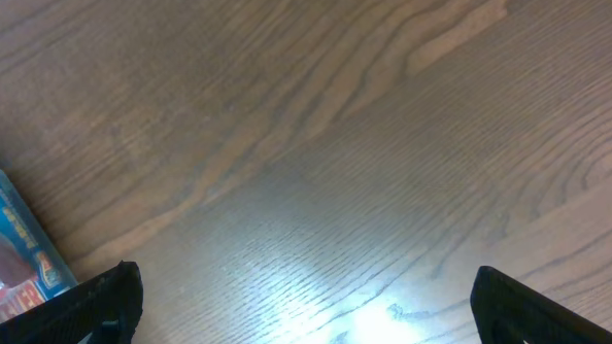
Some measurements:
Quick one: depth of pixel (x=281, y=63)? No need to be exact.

12 inches.

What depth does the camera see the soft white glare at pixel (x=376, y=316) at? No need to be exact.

13 inches.

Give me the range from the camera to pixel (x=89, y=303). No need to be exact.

3 inches.

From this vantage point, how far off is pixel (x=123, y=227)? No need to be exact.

12 inches.

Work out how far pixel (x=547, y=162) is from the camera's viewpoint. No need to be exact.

12 inches.

